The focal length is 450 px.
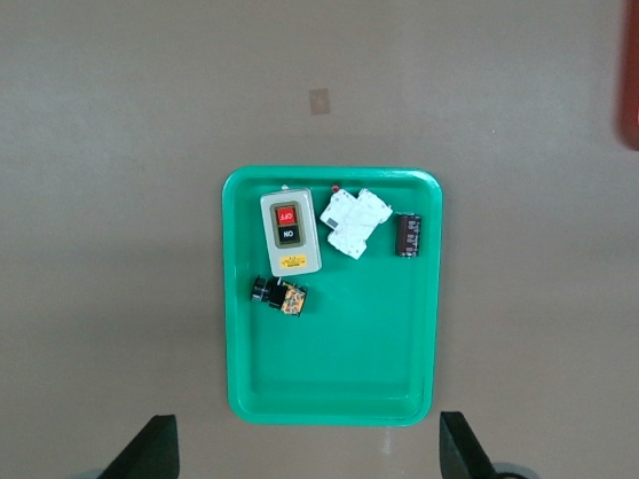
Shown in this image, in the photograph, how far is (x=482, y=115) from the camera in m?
0.535

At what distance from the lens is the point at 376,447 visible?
605 millimetres

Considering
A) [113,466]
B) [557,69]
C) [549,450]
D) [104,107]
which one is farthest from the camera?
[549,450]

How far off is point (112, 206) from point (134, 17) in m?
0.228

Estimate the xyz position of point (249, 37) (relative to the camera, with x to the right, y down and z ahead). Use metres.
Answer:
(-0.083, -0.240, 0.536)

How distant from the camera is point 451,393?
0.589 meters

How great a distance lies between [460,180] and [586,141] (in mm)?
161

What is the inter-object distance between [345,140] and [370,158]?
0.038 meters

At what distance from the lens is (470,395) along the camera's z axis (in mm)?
588

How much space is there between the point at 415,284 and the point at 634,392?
1.123 ft

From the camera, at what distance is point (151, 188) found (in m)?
0.568

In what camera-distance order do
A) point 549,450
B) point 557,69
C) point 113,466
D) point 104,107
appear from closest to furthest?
point 113,466 → point 557,69 → point 104,107 → point 549,450

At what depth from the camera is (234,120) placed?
0.551 m

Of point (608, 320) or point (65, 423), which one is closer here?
point (608, 320)

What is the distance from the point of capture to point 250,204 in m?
0.557

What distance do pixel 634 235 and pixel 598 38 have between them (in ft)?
0.808

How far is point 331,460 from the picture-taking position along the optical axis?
61.1cm

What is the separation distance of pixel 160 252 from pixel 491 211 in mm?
426

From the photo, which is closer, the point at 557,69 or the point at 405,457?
the point at 557,69

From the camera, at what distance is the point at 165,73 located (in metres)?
0.548

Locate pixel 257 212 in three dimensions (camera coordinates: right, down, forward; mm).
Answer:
(-77, -33, 559)

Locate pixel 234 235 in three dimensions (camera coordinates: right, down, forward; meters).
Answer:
(-0.102, -0.005, 0.542)

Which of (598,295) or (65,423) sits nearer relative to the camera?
(598,295)
